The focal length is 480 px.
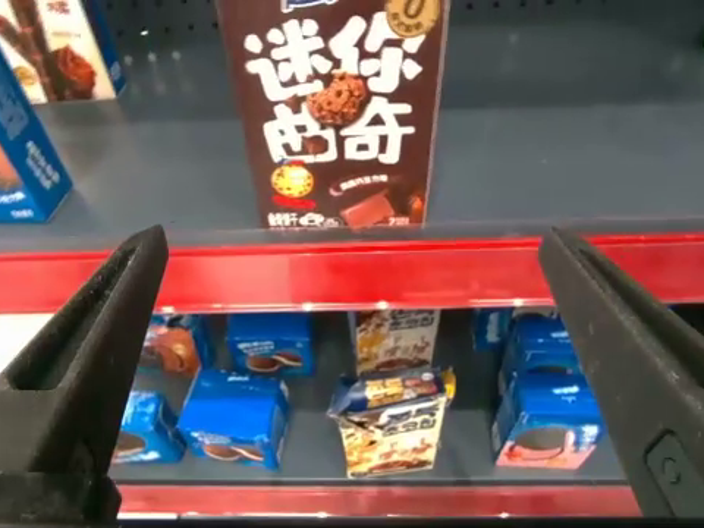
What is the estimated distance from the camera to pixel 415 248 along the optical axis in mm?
269

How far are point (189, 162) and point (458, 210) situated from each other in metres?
0.182

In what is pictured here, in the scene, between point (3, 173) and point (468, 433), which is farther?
point (468, 433)

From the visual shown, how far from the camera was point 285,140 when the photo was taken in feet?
0.756

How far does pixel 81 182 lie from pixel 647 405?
1.095 ft

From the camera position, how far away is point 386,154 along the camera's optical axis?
238 mm

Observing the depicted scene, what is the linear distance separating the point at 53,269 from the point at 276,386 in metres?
0.352

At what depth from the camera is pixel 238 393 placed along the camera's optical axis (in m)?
0.568

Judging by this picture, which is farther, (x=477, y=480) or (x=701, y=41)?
(x=477, y=480)

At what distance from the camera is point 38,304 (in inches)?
10.97

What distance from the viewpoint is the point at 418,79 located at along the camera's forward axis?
8.35 inches

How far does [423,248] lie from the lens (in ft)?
0.883

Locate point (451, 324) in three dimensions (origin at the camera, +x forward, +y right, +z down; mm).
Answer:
(726, 146, 91)

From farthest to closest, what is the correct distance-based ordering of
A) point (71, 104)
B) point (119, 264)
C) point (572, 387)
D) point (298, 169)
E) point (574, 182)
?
point (572, 387), point (71, 104), point (574, 182), point (298, 169), point (119, 264)

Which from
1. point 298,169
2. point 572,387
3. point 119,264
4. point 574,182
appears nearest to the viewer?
point 119,264

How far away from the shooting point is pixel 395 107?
0.221m

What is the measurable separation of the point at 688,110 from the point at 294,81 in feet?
0.972

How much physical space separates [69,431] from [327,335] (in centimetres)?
64.3

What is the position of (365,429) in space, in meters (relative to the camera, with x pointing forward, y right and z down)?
(0.498, 0.013, 0.172)

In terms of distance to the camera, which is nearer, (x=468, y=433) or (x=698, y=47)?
(x=698, y=47)

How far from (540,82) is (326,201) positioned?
0.750 feet

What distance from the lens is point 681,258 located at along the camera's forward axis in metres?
0.277

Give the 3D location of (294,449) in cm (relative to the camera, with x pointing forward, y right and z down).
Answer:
(60.1, -7.5, 23.6)
